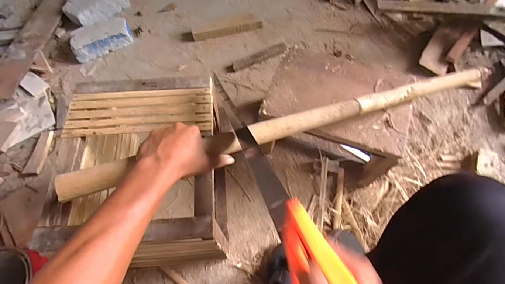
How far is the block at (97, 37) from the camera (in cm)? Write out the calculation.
Edges: (71, 50), (128, 25)
Physical size ≈ 23.3 cm
Apparent size = √((128 - 71)² + (50 - 25)²) = 62 px
Focal length ≈ 270 px
Depth = focal length · physical size / apparent size = 270 · 23.3 / 62 = 101.5 cm
